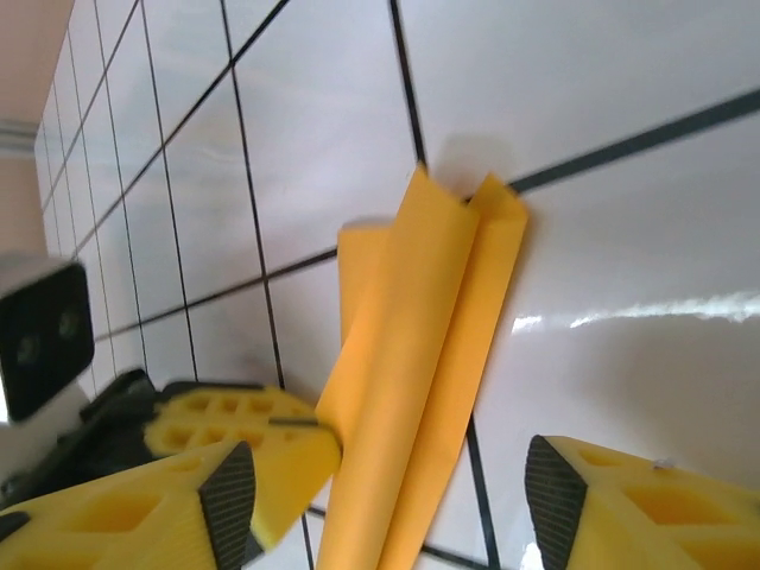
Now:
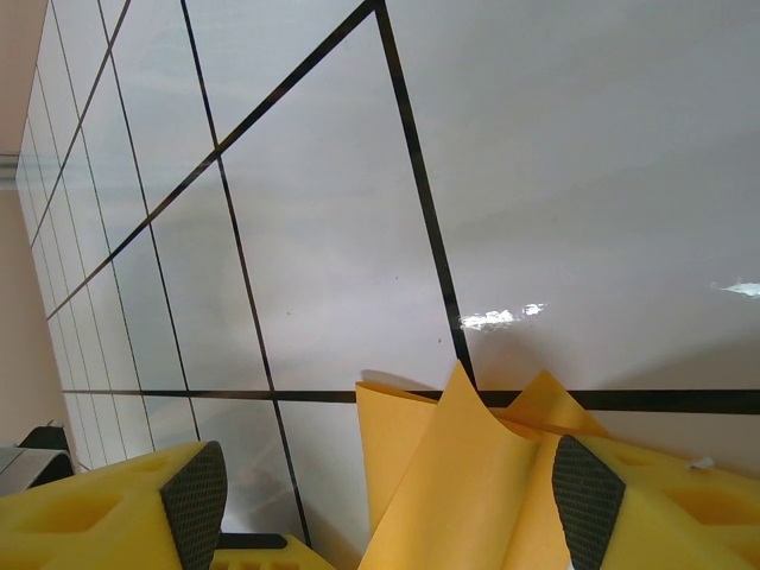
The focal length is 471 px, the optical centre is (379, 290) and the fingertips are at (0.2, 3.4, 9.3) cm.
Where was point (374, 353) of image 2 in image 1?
[355, 203]
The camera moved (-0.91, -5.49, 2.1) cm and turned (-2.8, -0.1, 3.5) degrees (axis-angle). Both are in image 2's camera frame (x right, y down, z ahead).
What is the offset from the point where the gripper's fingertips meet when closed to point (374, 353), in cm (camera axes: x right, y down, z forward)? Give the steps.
Match in image 1: (355, 203)
Lens distortion: small
With the camera's turn undone = (355, 203) rotated by (2.8, 0.1, -3.5) degrees = (350, 181)
Disparity in y = 181 − 353 = -172 px
Pixels from centre = 181 − 290 = -109 px
Depth = (focal length × move down − pixels from centre × move ahead) / disparity = (471 × (-5.49) − (-109) × 2.1) / (-172) = (-2585.79 − (-228.9)) / (-172) = -2356.89 / (-172) = 13.7 cm
Right of the camera = (x − centre x) × depth / focal length = (374 − 379) × 13.7 / 471 = -0.1 cm
Down from the camera = (y − centre y) × depth / focal length = (353 − 290) × 13.7 / 471 = 1.8 cm
From the fingertips = (right, down, depth) − fingertips = (-0.1, 1.8, 13.7) − (0.2, 3.4, 9.3) = (-0.3, -1.6, 4.4) cm
Between the fingers? no
